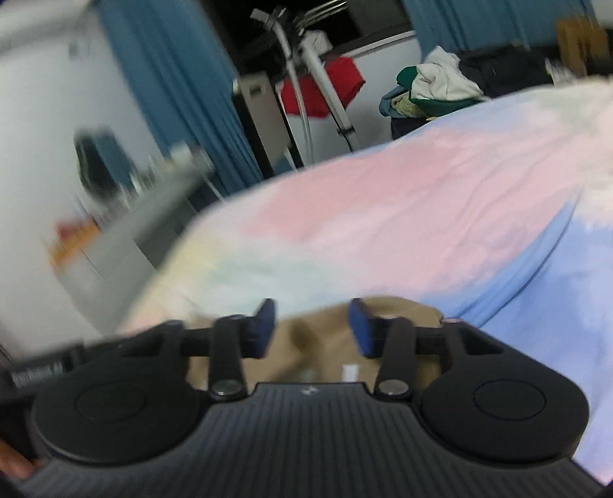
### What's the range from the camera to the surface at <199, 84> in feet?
5.4 feet

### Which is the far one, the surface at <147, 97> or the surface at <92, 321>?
the surface at <147, 97>

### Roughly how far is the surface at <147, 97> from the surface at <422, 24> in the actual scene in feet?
6.4 feet

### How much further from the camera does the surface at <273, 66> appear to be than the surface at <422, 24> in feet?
2.5 feet

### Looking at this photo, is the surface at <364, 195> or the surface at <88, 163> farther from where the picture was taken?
the surface at <88, 163>

